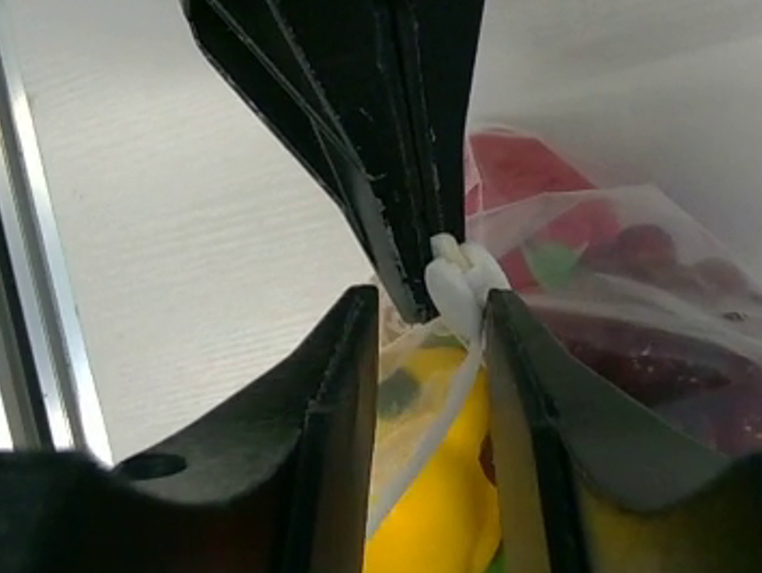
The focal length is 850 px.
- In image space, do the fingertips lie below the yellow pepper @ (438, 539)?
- no
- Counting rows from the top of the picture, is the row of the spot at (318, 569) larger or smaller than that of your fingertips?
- larger
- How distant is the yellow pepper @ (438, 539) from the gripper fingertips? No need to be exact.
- 14 cm
